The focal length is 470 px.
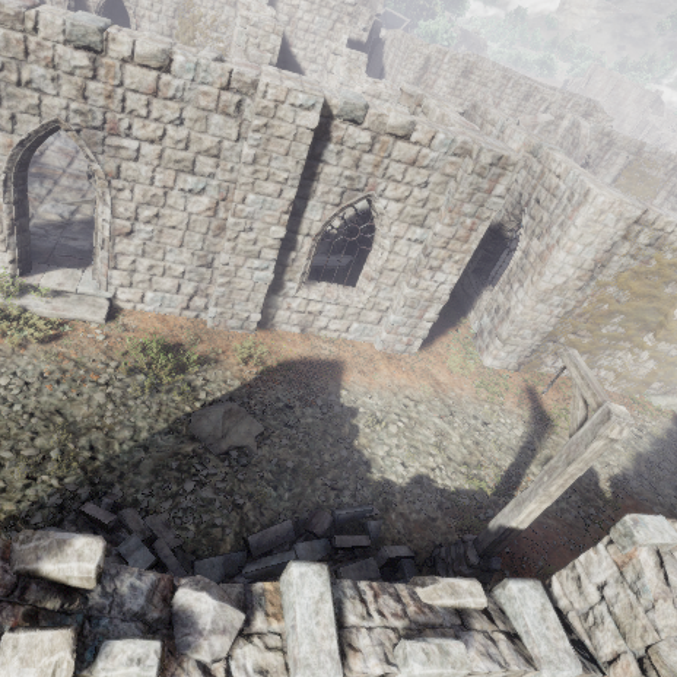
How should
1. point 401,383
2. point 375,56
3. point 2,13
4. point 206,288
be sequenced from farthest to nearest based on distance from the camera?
1. point 375,56
2. point 401,383
3. point 206,288
4. point 2,13

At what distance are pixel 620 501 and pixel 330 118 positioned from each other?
11.7 metres

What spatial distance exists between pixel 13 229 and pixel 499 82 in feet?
104

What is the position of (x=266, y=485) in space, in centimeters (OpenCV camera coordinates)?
(-143, 282, 937)

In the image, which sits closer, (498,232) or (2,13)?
(2,13)

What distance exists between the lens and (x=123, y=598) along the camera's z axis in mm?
3455

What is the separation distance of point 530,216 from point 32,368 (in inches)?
563

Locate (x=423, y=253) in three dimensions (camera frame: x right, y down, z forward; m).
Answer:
(2.21, -2.27, 12.07)

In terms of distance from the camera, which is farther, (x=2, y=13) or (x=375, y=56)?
(x=375, y=56)

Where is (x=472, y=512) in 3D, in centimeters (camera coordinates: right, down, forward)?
(286, 370, 1050)

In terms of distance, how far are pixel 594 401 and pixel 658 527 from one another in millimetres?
1785

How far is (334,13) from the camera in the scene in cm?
2475

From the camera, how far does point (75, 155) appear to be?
16335 mm

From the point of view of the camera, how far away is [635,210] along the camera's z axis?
39.3 ft

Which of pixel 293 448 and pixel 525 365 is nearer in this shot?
pixel 293 448

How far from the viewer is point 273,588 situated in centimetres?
415

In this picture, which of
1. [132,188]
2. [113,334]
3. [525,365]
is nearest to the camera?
[132,188]

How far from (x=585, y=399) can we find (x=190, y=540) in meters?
6.60

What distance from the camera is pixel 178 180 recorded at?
9965mm

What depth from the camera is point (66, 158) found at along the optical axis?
15961mm

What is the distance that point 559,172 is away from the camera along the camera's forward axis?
45.5ft

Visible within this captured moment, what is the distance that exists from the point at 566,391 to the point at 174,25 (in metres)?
26.2

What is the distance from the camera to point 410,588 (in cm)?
461
